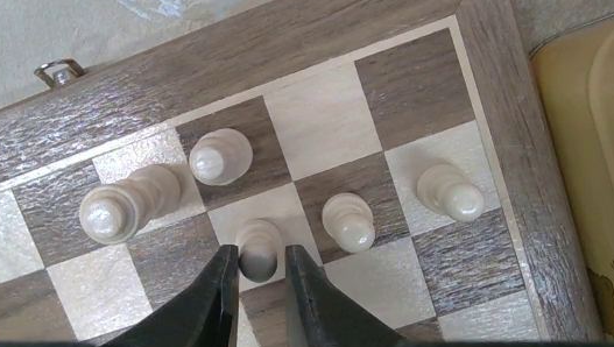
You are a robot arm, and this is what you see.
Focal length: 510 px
Point to a pale pawn. <258, 241>
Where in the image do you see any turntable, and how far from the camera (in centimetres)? I can't tell, because I don't see any turntable.
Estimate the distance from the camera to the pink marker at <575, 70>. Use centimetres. I can't find the pink marker in this picture.
